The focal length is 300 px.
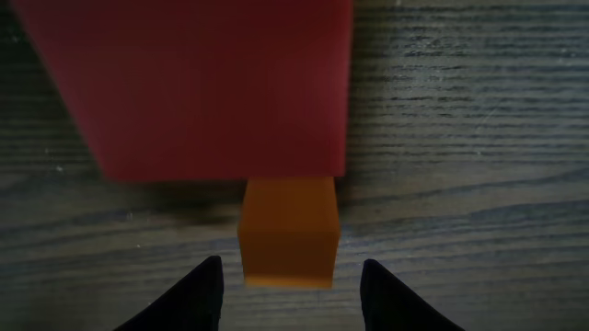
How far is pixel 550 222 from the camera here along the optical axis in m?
0.105

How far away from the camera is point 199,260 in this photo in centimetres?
12.4

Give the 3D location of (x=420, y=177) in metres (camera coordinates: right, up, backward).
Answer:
(0.042, -0.004, -0.095)

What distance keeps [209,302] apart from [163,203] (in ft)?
0.127

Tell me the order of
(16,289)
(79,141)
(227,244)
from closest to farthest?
(79,141)
(227,244)
(16,289)

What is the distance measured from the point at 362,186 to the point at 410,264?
0.048 meters

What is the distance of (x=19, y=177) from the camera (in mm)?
101

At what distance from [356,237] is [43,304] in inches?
6.31

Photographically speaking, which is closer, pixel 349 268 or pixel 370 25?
pixel 370 25

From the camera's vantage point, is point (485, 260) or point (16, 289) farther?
point (16, 289)

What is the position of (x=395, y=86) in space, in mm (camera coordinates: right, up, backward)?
(28, 21, -78)

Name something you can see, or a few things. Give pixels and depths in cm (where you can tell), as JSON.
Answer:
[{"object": "table", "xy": [460, 138], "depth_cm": 8.6}, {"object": "orange cube", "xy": [287, 229], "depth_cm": 7.2}, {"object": "much bigger red block", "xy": [203, 83]}]

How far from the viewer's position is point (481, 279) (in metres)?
0.125

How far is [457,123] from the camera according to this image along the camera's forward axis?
3.30 inches

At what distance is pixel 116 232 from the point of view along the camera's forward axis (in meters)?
0.116

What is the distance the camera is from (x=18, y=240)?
12.1 cm

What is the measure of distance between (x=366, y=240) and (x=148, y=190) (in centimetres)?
8.1

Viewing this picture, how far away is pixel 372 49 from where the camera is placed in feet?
0.240
